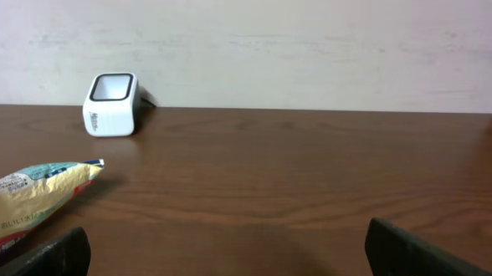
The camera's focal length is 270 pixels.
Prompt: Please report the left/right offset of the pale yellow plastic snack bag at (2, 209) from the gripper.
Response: left: 20.4 centimetres

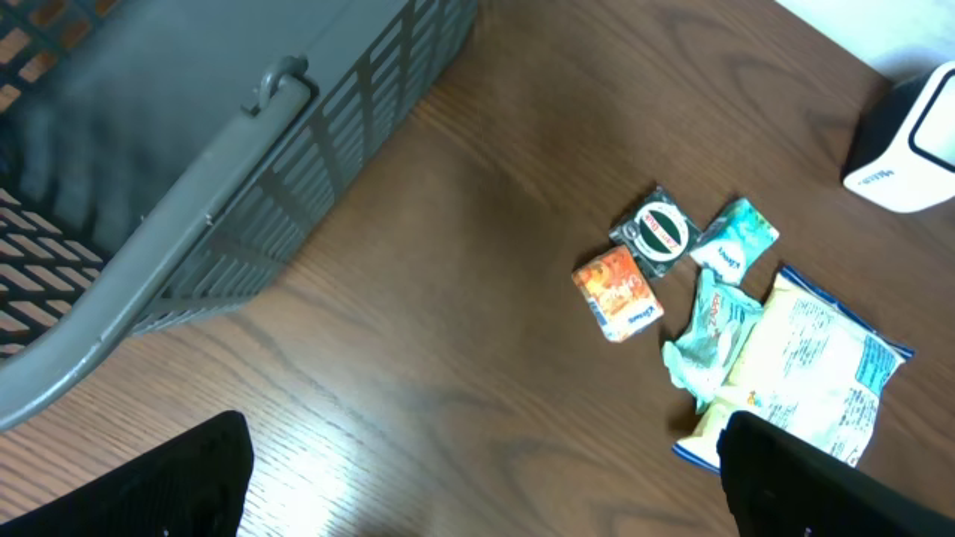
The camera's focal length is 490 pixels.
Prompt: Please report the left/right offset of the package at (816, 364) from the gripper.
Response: right: 29.4 centimetres

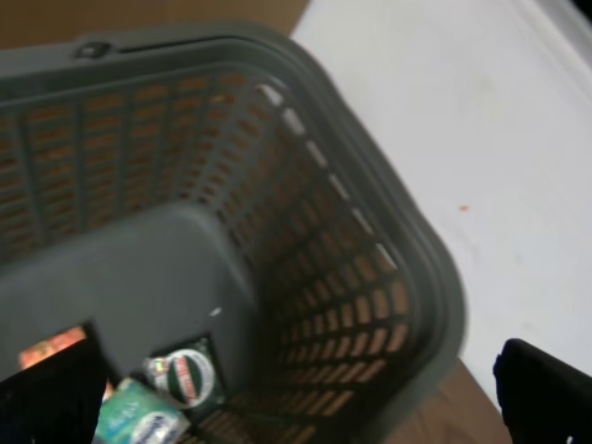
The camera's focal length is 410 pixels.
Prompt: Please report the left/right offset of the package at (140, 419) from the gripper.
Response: left: 13.5 centimetres

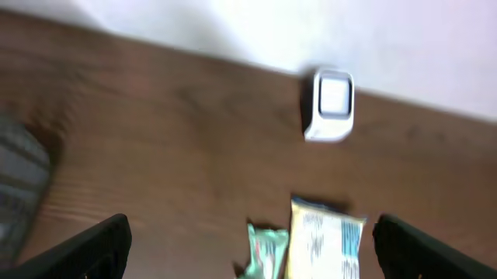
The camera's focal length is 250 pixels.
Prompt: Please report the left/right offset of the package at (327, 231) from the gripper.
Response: right: 12.7 centimetres

